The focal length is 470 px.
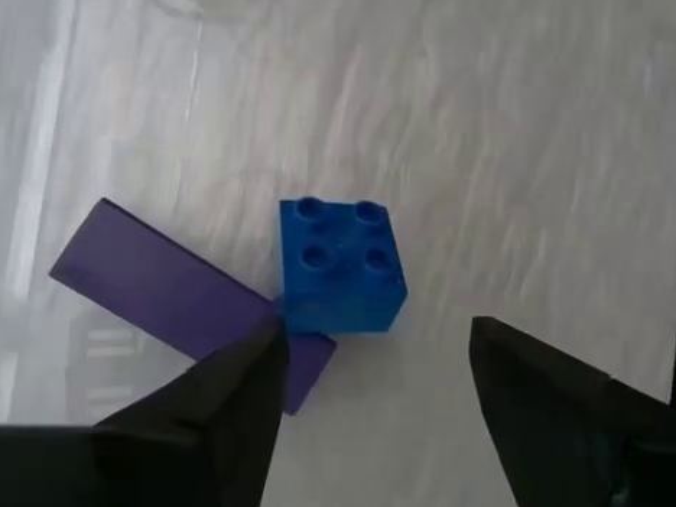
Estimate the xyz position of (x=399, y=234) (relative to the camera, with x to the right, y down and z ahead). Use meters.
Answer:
(0.021, -0.006, 0.159)

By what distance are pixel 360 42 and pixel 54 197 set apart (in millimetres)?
108

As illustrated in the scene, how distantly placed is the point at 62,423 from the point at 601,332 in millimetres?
186

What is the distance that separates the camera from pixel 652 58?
18.9 cm

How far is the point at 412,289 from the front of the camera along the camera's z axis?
0.159 metres

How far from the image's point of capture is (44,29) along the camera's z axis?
13.4 centimetres

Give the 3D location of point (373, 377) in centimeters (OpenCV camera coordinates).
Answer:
(1.2, 4.1, 15.5)

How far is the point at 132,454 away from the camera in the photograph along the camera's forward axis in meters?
0.043

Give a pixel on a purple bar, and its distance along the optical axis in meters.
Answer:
[182,301], 0.124 meters

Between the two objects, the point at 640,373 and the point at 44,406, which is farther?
the point at 640,373

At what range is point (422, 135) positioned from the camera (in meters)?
0.163

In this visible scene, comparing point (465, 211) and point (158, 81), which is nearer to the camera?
point (158, 81)

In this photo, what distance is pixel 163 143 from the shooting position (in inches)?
5.55

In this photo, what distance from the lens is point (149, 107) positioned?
0.460 feet

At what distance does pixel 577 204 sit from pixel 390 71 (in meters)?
0.086

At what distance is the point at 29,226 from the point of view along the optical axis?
0.428 feet

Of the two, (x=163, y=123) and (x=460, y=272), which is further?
(x=460, y=272)

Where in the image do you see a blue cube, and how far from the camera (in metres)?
(341, 265), 0.118 metres

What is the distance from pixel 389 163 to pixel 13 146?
0.374 feet
